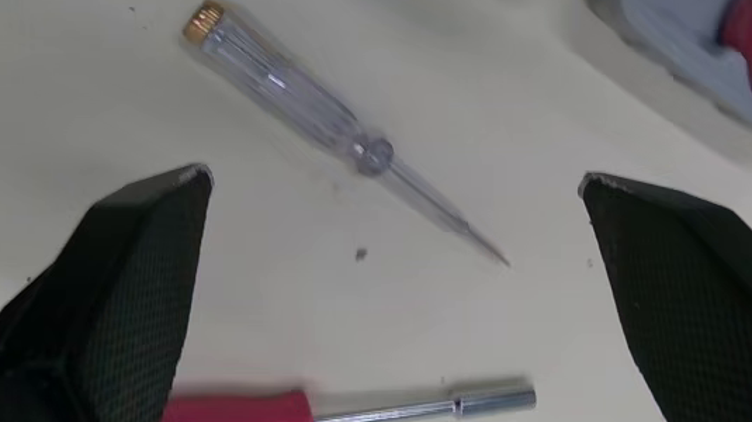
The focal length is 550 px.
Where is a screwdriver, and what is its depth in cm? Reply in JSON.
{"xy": [248, 56], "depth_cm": 15.0}
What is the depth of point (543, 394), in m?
0.207
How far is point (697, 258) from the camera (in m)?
0.069
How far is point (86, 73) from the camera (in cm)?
14.2
